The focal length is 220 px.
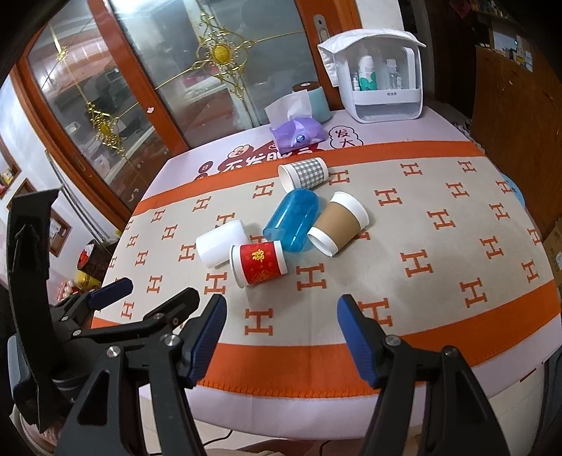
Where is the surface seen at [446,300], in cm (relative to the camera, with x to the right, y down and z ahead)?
(24.5, 8.8, 24.1)

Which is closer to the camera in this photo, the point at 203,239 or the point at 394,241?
the point at 394,241

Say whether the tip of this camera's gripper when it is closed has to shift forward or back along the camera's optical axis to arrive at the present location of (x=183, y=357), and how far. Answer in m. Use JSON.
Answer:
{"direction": "back", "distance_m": 0.059}

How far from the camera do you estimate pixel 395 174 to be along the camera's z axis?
40.7 centimetres

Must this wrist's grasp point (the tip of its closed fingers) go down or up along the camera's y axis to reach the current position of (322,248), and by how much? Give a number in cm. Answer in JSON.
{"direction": "up", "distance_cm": 2.5}

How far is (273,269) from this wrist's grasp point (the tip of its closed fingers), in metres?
0.187

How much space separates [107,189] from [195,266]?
3.869ft

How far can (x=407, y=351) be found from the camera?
6.7cm

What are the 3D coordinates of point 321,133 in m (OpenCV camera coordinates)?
(0.109, -0.296, 0.527)

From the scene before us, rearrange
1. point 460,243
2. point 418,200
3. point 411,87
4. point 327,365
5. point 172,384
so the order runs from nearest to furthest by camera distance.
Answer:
point 172,384 < point 327,365 < point 460,243 < point 418,200 < point 411,87

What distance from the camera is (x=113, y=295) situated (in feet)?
0.536

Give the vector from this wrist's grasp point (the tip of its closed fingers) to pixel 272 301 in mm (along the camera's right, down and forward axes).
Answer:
(-16, 58, 199)

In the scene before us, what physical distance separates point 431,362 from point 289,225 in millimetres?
283

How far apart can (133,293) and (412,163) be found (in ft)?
2.417

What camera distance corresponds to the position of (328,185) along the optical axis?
0.442 m

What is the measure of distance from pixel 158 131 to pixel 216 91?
310 mm

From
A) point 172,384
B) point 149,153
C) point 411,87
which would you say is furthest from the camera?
point 149,153

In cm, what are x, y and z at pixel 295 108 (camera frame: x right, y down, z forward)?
(3.7, -36.0, 50.1)

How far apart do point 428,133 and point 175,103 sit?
918mm

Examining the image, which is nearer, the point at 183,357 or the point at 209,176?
the point at 183,357

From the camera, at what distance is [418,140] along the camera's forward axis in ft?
1.498

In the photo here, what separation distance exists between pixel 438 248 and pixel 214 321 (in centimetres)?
35.2

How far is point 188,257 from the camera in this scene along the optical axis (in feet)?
1.436

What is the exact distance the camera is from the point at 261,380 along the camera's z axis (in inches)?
10.18

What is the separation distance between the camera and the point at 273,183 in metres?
0.495

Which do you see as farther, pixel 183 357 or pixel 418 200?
pixel 418 200

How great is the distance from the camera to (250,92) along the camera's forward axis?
66.4 centimetres
